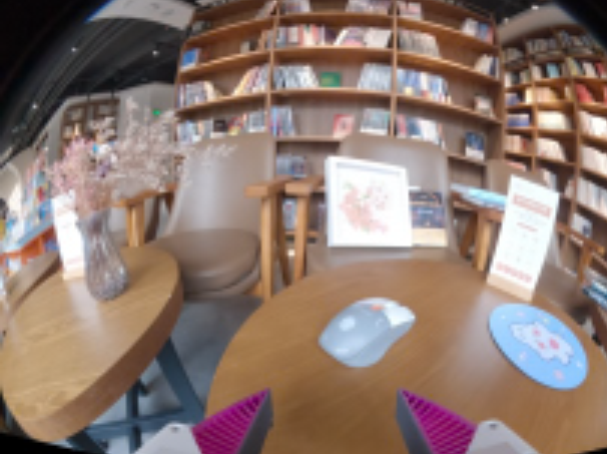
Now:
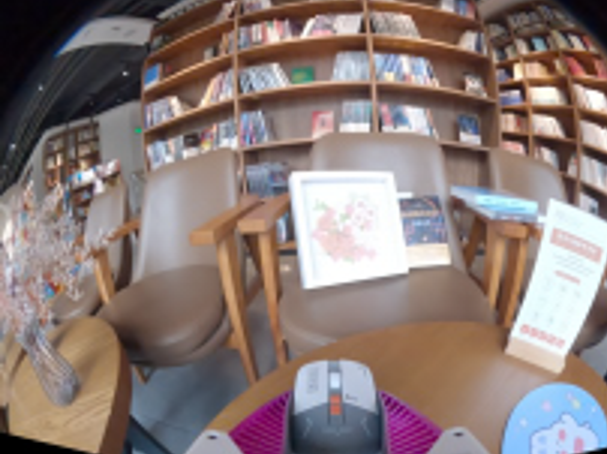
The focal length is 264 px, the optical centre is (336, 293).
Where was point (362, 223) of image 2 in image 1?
[378, 204]
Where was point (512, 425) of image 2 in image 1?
[494, 317]
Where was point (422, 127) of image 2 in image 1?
[432, 139]
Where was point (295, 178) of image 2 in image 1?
[331, 160]
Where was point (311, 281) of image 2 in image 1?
[335, 240]
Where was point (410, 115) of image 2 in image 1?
[422, 127]
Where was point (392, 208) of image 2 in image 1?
[403, 196]
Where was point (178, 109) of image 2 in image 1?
[211, 94]
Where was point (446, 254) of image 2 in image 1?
[443, 237]
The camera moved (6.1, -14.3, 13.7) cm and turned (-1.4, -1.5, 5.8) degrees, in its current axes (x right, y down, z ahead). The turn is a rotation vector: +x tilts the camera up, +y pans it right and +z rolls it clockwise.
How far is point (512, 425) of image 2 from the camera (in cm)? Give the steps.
Match in image 1: (494, 317)
Lens distortion: too large to triangulate
Estimated depth ≈ 21.0 cm
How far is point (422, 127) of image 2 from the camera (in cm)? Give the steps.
Match in image 1: (432, 139)
Lens distortion: too large to triangulate
Estimated depth ≈ 134.4 cm
